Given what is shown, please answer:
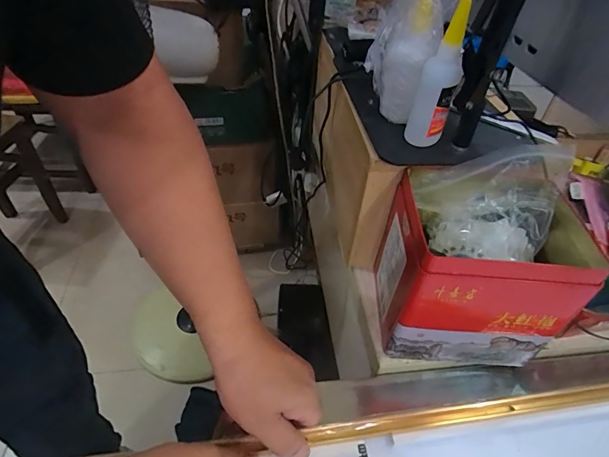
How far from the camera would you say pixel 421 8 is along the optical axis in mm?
379

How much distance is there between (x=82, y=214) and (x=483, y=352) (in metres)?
1.736

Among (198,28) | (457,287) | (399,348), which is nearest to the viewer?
(457,287)

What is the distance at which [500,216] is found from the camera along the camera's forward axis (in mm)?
443

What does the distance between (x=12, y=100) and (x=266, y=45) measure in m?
0.774

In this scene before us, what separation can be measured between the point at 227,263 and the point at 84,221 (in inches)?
63.60

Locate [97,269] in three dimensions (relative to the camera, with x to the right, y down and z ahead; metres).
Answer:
(-0.848, 0.171, 1.626)

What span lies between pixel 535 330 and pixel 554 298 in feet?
0.179

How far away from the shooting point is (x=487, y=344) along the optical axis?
0.414 meters

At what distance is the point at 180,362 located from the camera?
3.977 feet

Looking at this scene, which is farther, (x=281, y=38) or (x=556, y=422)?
(x=281, y=38)

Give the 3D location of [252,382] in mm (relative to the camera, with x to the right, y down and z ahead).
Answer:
(-41, 125, 315)

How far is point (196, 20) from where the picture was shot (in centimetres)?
74.4

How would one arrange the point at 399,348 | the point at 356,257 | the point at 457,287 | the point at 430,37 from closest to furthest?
1. the point at 457,287
2. the point at 430,37
3. the point at 399,348
4. the point at 356,257

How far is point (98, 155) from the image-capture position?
317 mm

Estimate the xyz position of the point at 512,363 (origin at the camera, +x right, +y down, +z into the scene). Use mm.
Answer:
(242, 157, 445)

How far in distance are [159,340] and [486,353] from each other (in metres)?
1.107

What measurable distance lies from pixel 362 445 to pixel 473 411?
0.121 m

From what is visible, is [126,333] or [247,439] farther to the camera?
[126,333]

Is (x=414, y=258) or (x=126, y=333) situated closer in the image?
(x=414, y=258)

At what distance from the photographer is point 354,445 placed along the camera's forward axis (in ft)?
1.178

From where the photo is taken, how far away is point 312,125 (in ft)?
2.741

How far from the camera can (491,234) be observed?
445 mm
